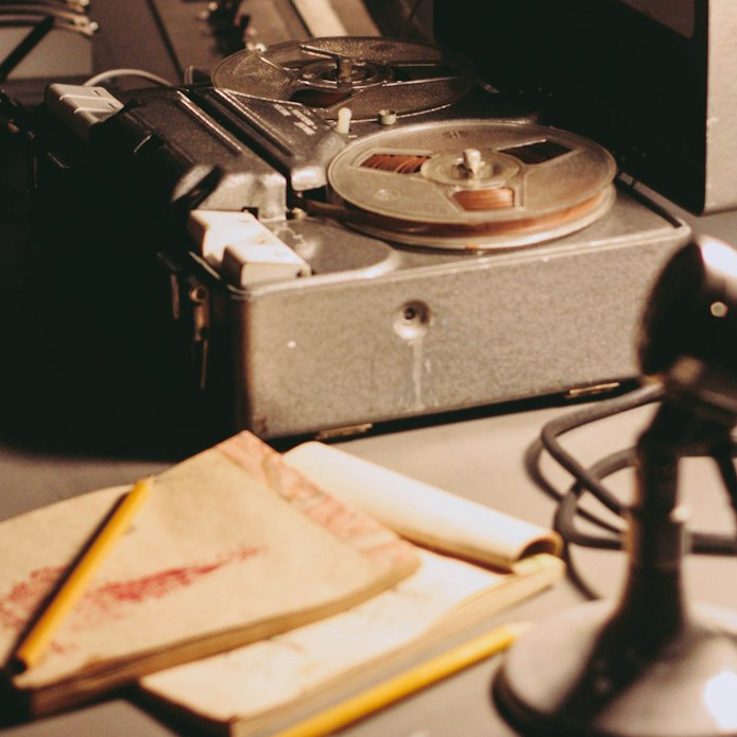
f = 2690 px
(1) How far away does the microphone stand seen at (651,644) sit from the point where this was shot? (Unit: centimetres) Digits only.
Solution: 103.2
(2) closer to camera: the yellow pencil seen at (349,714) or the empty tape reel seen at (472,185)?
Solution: yellow pencil
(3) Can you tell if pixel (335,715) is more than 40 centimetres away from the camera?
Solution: yes
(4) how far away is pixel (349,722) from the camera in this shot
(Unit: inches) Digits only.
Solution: 40.6
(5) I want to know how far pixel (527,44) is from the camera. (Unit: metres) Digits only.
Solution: 1.413
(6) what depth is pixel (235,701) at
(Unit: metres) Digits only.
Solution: 1.026
